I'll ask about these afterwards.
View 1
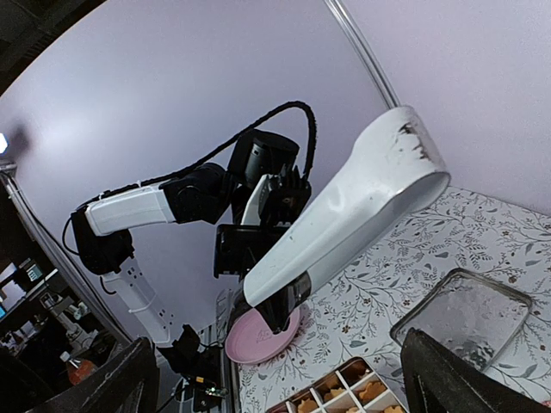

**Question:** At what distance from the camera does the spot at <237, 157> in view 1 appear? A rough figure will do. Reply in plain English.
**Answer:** Looks like 34 cm.

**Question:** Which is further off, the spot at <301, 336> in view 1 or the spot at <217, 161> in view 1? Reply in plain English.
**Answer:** The spot at <217, 161> in view 1 lies farther out.

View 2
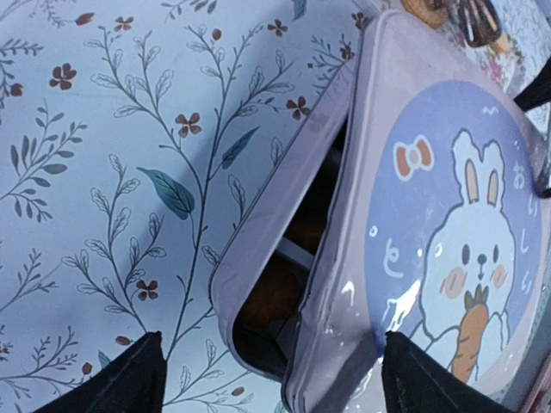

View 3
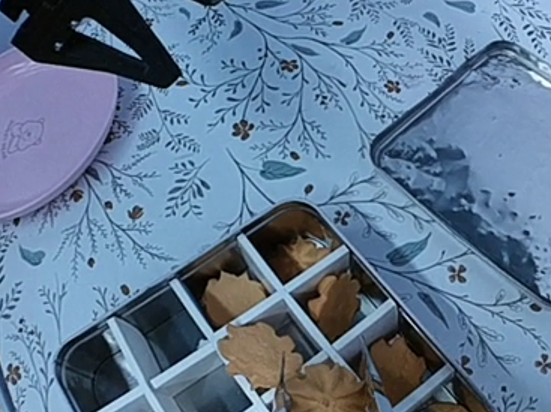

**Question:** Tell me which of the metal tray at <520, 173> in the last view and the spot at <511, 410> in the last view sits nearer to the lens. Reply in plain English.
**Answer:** Should be the spot at <511, 410> in the last view.

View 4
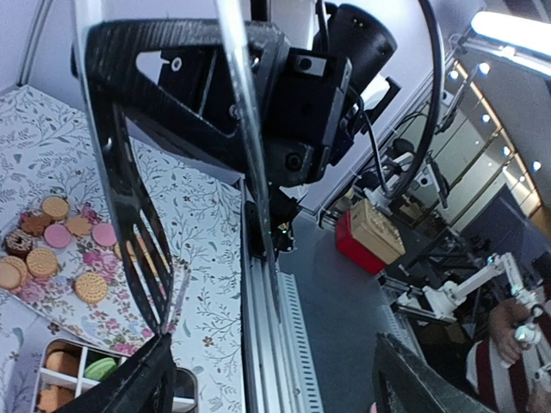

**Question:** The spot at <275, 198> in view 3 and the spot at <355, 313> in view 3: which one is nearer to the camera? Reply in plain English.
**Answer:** That's the spot at <355, 313> in view 3.

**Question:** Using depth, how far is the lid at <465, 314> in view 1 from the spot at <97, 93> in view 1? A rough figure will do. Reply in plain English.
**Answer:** Roughly 92 cm.

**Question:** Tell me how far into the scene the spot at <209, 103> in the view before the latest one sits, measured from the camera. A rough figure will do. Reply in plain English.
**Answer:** I'd estimate 41 cm.

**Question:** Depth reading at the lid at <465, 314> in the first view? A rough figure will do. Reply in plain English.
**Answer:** The lid at <465, 314> in the first view sits about 38 cm away.

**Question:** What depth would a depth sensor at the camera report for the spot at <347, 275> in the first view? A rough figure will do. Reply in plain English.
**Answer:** Its depth is about 67 cm.

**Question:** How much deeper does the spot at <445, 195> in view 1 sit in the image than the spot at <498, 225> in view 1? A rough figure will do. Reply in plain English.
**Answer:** Depth difference is 22 cm.

